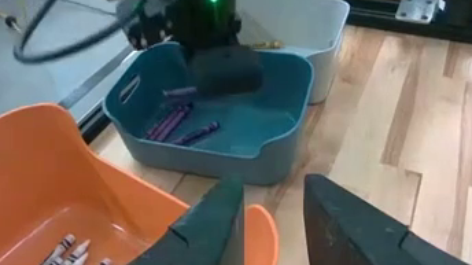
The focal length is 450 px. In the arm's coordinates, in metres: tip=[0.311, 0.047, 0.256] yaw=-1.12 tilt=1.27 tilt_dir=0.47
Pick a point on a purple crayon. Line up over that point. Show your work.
Purple crayon: at (201, 132)
Going straight down, the gripper lands: below the picture
Offset right in the picture ≈ -0.061 m
Offset up in the picture ≈ 0.323 m
Picture right, in the arm's axes = (cos(yaw), sin(yaw)) = (cos(-1.12), sin(-1.12)) = (0.436, -0.900)
Picture up, in the arm's axes = (-sin(yaw), cos(yaw)) = (0.900, 0.436)
Move = offset right · picture right + offset up · picture up = -0.061 · (0.436, -0.900) + 0.323 · (0.900, 0.436) = (0.264, 0.196) m
Target = tip + move = (0.311, 0.047) + (0.264, 0.196) = (0.575, 0.243) m
Distance to move = √(0.264² + 0.196²) = 0.329 m
Lined up before the move (within 0.02 m)? 0.329 ≥ 0.02, so no
